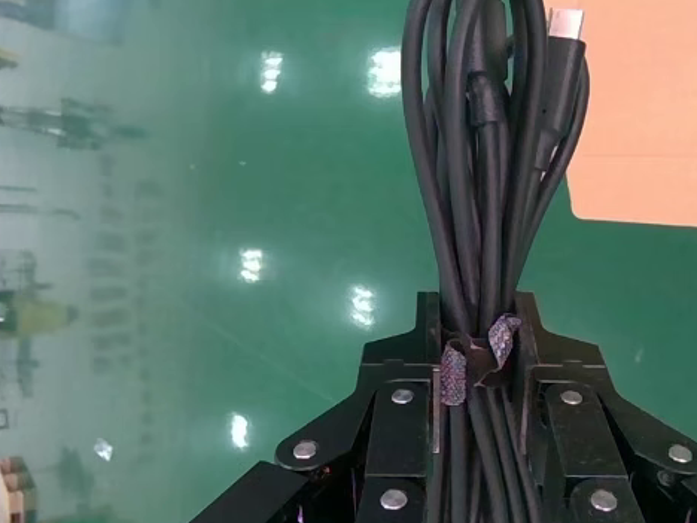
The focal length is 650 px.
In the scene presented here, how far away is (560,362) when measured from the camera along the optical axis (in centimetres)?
13.2

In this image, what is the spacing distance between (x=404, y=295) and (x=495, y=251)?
1.861 feet

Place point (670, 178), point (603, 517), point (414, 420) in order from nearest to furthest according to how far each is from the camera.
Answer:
point (603, 517) < point (414, 420) < point (670, 178)

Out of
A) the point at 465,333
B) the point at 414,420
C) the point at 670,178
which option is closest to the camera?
the point at 414,420

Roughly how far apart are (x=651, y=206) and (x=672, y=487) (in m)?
0.36

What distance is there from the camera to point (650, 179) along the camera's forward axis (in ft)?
1.35

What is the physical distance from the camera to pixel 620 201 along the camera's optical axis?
43.0 cm

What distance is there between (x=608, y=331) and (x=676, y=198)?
13.2cm

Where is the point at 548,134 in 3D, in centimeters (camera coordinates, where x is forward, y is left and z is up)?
(14.7, -4.7, 2.9)

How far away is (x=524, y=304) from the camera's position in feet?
0.51

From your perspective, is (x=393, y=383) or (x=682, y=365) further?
(x=682, y=365)

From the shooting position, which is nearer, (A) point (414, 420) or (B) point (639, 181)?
(A) point (414, 420)

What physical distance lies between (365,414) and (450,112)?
0.227ft

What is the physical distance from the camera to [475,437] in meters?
0.15

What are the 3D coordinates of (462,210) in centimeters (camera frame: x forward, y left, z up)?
(14.7, -2.6, 1.2)

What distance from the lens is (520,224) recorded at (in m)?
0.15

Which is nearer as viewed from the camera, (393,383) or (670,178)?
(393,383)

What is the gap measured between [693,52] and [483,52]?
0.32m

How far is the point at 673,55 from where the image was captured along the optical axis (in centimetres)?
40.2

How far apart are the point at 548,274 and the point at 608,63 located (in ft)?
0.58

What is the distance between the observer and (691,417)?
1.415 ft

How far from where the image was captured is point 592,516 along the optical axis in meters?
0.09

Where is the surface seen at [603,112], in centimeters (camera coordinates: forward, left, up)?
(44.1, -17.9, 10.5)
